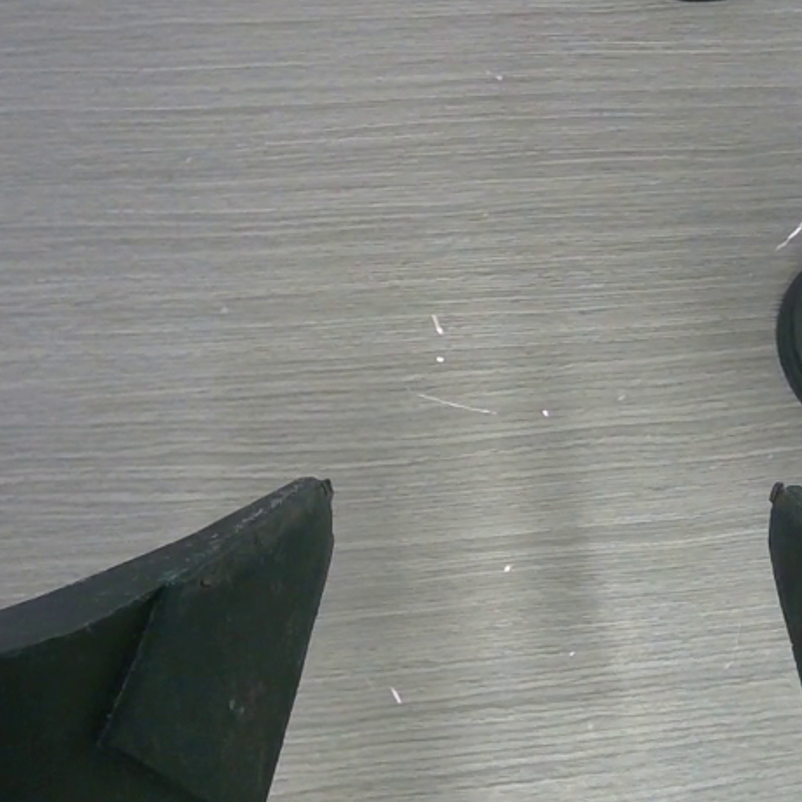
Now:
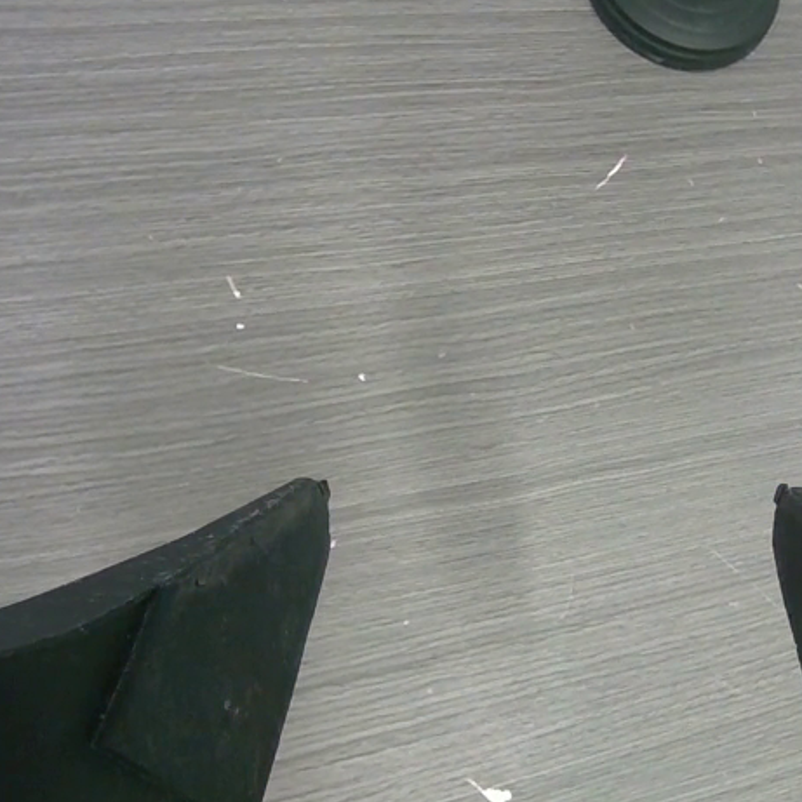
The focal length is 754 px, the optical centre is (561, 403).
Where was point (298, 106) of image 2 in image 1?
[505, 169]
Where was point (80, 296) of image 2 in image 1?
[309, 325]
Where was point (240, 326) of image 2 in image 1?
[440, 359]
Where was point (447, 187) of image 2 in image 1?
[634, 243]
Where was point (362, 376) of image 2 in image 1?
[546, 412]
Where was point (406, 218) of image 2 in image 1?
[594, 269]
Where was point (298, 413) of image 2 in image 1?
[485, 441]
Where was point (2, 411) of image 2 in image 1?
[236, 420]
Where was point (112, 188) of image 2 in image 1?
[344, 235]
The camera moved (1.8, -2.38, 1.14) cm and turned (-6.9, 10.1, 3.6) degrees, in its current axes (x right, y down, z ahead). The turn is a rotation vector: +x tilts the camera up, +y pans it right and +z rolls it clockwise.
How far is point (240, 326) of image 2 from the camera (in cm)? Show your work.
Same point in image 1: (440, 359)
Lens distortion: small
Corrected for the turn = (440, 359) rotated by (6.9, -10.1, -3.6) degrees = (290, 275)
Shift in y = 275 - 326 = -51 px
Pixels from centre = 275 - 403 = -128 px
Depth = (focal length * move down - pixels from centre * move ahead) / shift = (754 * (-2.38) - (-128) * 1.14) / (-51) = (-1794.52 - (-145.92)) / (-51) = -1648.6 / (-51) = 32.3 cm
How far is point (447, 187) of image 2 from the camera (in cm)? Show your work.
Same point in image 1: (634, 243)
Lens distortion: small
Corrected for the turn = (634, 243) rotated by (6.9, -10.1, -3.6) degrees = (487, 145)
Shift in y = 145 - 187 = -42 px
Pixels from centre = 145 - 403 = -258 px
Depth = (focal length * move down - pixels from centre * move ahead) / shift = (754 * (-2.38) - (-258) * 1.14) / (-42) = (-1794.52 - (-294.12)) / (-42) = -1500.4 / (-42) = 35.7 cm
